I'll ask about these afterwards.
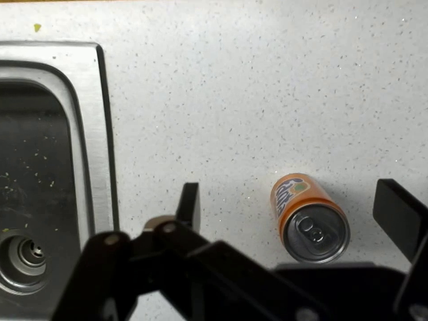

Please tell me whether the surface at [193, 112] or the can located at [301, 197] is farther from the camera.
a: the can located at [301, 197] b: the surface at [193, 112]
b
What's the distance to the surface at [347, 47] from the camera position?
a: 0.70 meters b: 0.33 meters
b
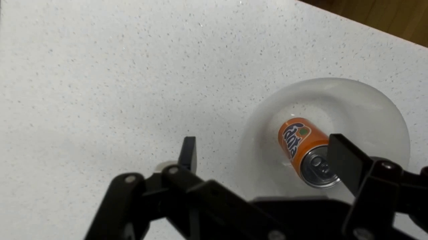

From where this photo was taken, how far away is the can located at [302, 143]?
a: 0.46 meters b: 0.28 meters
b
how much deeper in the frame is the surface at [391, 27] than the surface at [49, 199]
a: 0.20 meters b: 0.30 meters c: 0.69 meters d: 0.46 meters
c
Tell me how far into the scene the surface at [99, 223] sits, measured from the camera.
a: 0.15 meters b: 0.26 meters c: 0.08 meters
c
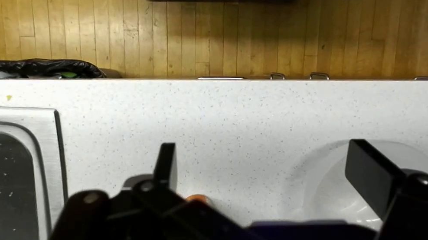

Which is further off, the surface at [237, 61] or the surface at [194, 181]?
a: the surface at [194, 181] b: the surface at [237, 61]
b
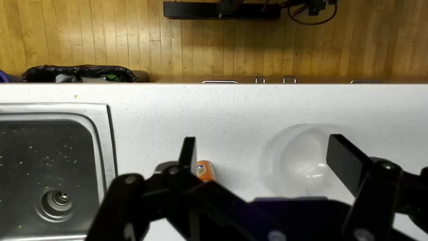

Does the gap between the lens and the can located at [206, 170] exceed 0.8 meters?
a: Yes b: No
b
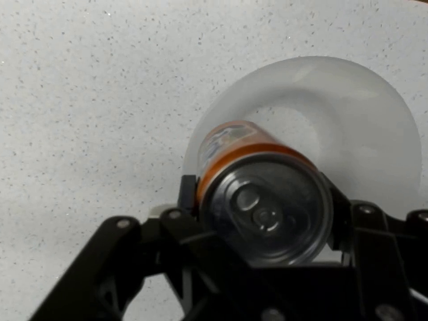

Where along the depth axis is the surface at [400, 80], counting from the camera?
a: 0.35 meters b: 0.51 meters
a
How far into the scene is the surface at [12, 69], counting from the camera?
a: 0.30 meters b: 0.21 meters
a
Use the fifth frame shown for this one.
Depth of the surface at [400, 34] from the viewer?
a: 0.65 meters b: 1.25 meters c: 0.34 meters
c
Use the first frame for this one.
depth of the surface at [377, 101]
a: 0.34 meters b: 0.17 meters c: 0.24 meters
a
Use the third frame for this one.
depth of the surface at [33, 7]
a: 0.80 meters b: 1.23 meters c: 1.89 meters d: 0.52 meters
b
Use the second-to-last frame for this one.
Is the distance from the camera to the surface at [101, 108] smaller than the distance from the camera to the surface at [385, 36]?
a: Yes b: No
a
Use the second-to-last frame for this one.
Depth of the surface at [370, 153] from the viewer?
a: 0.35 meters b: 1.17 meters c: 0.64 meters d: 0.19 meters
c
